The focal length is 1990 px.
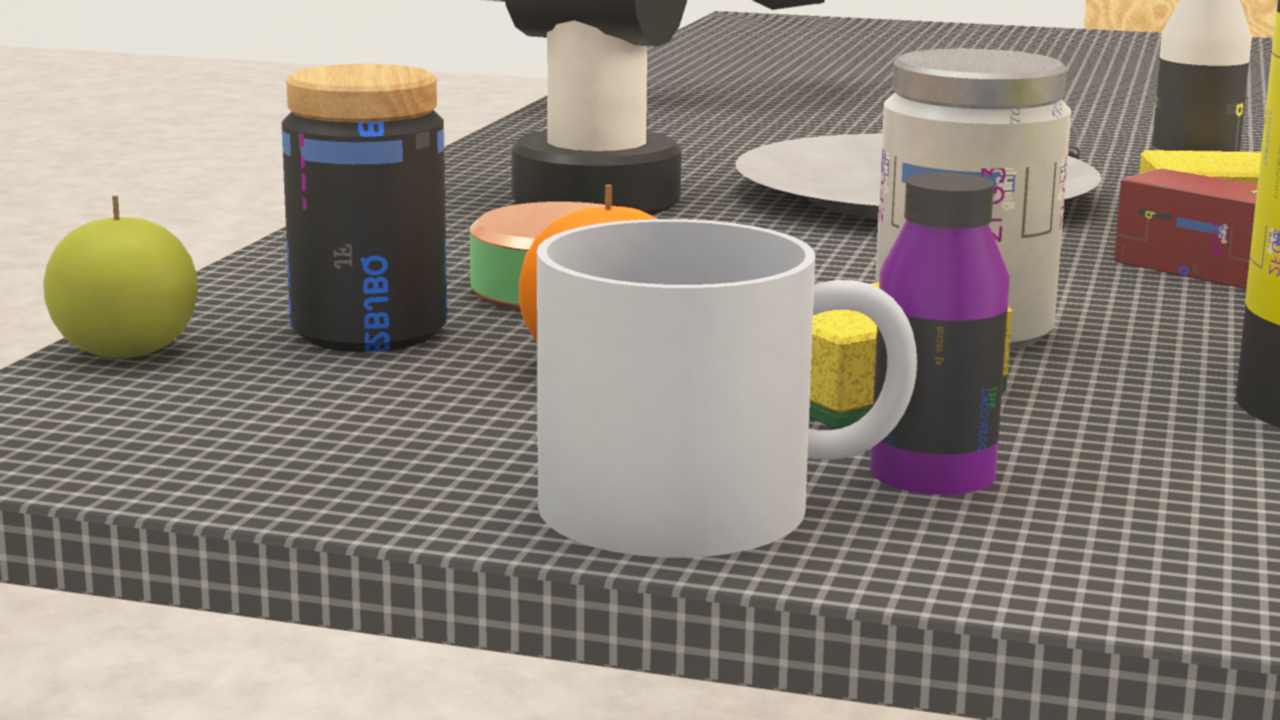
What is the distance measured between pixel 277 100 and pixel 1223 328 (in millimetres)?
4686

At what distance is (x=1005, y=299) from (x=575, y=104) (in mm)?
447

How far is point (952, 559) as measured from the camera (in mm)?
640

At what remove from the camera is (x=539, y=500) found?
673 millimetres

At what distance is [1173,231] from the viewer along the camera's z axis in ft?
3.226

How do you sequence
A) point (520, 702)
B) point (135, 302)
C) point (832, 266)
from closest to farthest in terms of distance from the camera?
point (135, 302) < point (832, 266) < point (520, 702)

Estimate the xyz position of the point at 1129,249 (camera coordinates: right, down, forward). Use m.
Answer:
(0.247, -0.056, 1.003)

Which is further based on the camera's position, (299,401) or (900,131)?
(900,131)

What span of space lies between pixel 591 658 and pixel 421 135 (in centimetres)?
28.4

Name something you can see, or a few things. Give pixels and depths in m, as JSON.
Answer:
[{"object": "jar", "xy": [365, 206], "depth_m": 0.823}, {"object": "mug", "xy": [690, 384], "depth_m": 0.621}]

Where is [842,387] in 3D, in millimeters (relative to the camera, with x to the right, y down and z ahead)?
(77, 10, 753)

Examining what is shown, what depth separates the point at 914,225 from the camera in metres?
0.682

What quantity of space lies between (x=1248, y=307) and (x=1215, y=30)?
14.49 inches

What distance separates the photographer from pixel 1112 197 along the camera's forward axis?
3.792ft

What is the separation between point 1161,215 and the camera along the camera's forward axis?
986mm

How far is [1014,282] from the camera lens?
2.770ft

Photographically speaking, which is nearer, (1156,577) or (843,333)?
(1156,577)

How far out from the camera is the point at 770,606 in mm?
606
